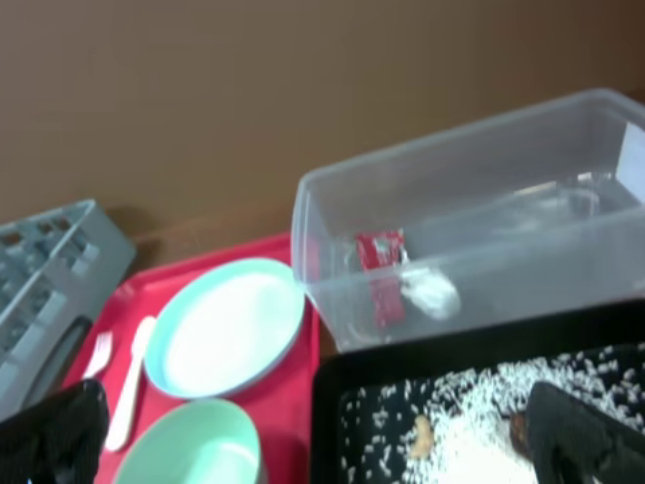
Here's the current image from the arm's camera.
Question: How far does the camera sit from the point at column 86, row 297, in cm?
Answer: 57.0 centimetres

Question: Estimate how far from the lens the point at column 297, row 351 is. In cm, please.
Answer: 41.9 centimetres

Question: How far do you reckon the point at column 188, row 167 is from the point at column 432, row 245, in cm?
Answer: 38.5 centimetres

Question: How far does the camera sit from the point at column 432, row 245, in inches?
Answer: 18.6 inches

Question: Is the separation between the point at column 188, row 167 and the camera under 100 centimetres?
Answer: Yep

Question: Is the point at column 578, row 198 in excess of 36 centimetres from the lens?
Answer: Yep

